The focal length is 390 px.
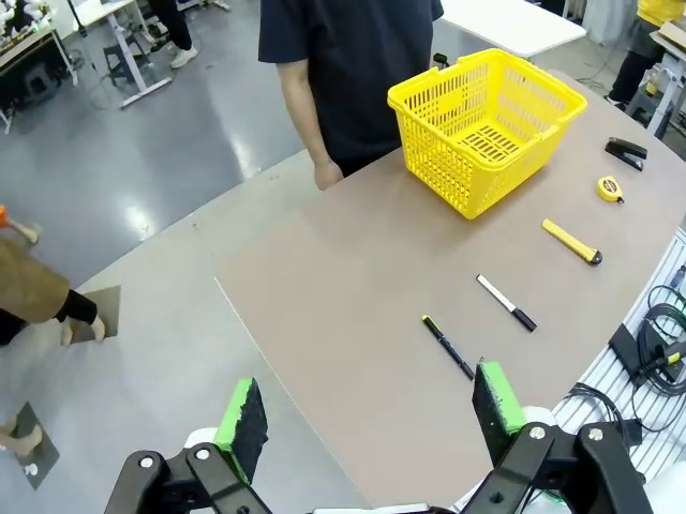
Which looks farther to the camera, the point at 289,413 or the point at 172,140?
the point at 172,140

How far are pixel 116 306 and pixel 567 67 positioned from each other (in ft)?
12.097

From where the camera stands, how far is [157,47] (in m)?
3.289

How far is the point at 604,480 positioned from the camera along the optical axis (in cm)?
6.4

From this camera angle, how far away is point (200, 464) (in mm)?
92

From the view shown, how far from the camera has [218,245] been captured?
186.4 centimetres

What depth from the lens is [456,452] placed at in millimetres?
507

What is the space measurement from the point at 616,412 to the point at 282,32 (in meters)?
1.044

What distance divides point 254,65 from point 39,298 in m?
2.399

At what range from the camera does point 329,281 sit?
26.70 inches

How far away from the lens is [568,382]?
54.1cm

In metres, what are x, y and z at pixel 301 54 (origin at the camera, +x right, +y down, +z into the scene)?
(-0.088, -0.454, 0.769)

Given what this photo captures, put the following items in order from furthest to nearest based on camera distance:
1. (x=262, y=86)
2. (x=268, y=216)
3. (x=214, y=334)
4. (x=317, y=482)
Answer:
(x=262, y=86) > (x=268, y=216) > (x=214, y=334) > (x=317, y=482)

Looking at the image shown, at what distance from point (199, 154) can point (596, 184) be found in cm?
217.2

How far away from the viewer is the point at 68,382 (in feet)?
4.944

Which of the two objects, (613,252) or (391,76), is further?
(391,76)

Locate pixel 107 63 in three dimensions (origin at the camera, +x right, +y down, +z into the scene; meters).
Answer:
(-2.424, -2.038, 3.134)

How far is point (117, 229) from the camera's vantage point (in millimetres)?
1998

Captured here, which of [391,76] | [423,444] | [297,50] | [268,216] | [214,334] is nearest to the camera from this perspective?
[423,444]

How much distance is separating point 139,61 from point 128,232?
6.968ft

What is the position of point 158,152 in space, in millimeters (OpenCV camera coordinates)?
(-1229, -722, 2333)

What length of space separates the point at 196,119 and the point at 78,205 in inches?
40.02

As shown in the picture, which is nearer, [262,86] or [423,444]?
[423,444]
